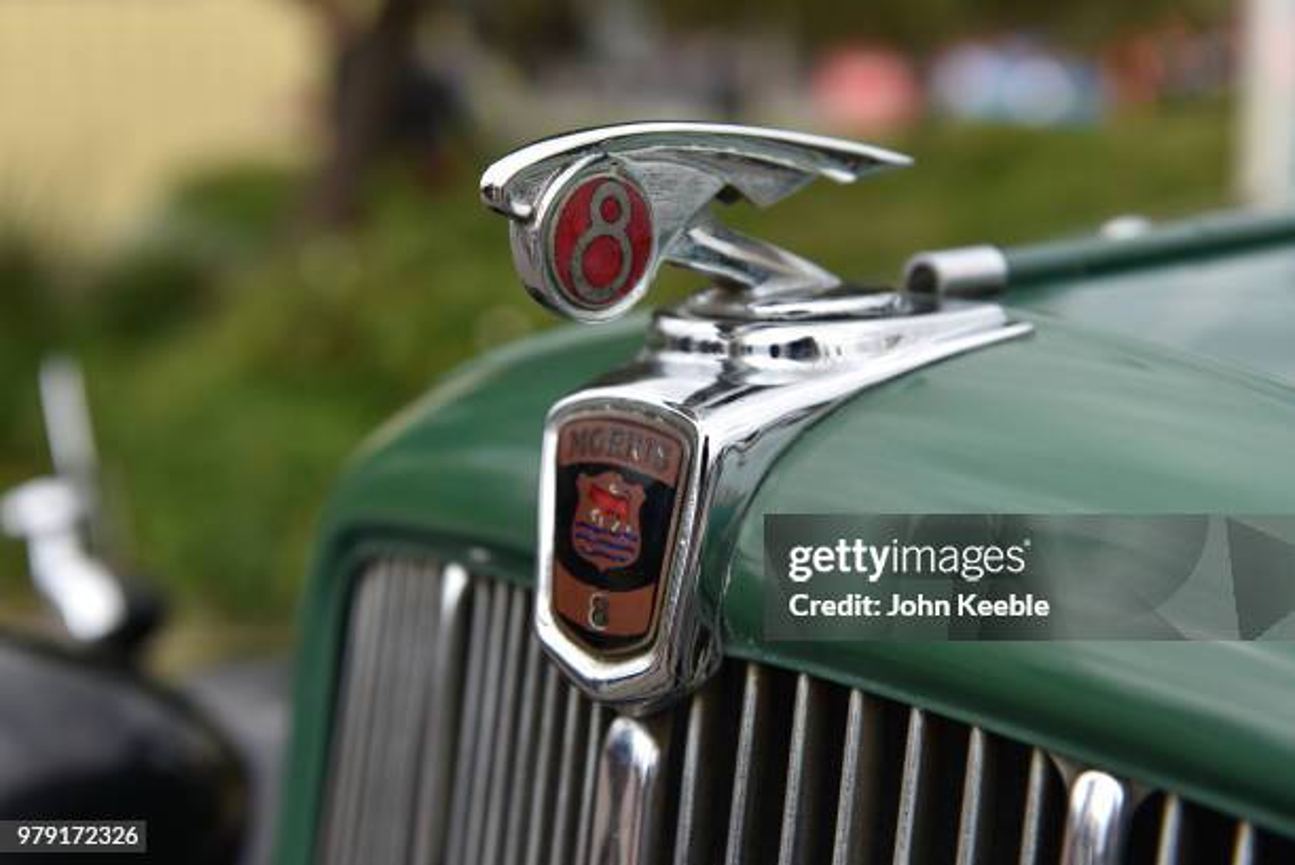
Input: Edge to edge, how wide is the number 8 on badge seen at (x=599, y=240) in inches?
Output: 1.3 inches.
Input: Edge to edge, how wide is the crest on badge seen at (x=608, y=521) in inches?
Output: 0.8 inches.
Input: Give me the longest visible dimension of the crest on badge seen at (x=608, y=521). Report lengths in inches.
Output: 1.3 inches.
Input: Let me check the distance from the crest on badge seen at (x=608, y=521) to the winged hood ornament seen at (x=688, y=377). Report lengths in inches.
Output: 2.2 inches.
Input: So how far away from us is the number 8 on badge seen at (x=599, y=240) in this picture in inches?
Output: 34.0 inches.
